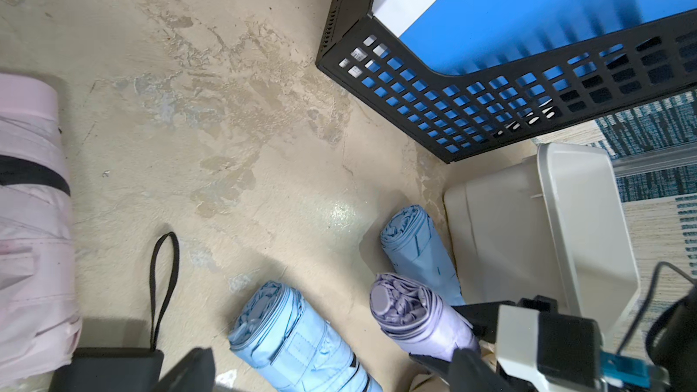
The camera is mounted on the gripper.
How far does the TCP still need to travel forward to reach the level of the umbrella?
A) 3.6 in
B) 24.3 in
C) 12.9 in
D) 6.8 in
A
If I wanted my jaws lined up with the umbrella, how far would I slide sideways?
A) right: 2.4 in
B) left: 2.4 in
A
